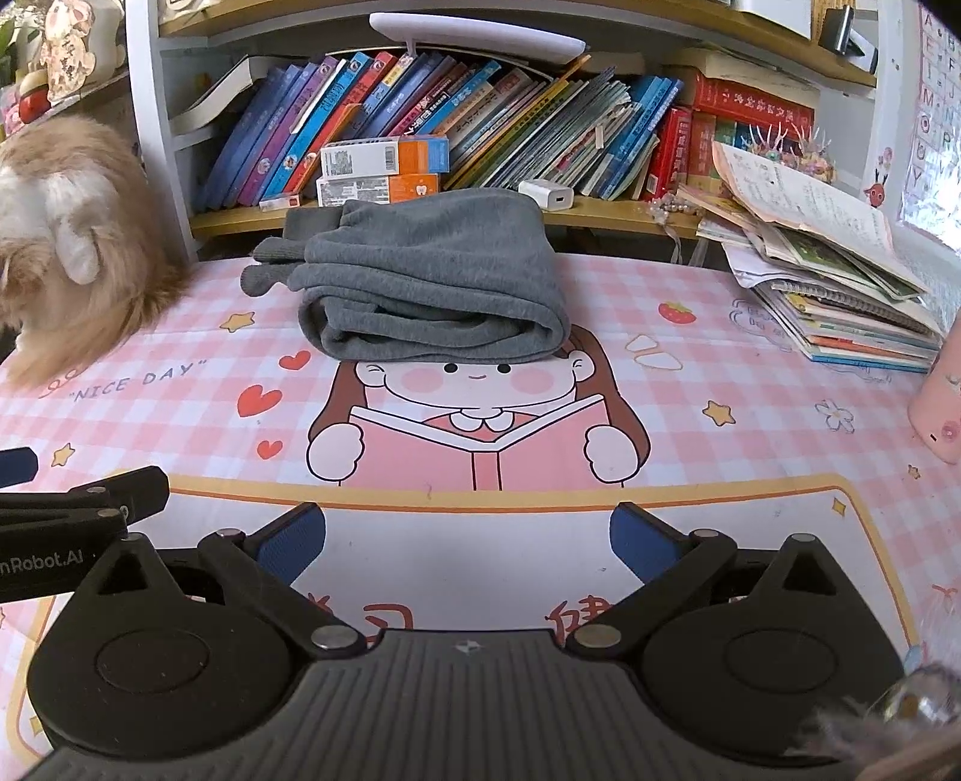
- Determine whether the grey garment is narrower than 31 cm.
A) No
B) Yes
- B
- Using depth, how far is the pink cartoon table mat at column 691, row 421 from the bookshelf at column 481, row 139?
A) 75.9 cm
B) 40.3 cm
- B
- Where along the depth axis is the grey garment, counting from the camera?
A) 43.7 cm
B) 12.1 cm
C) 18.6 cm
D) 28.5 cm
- D
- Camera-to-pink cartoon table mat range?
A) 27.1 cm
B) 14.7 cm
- A
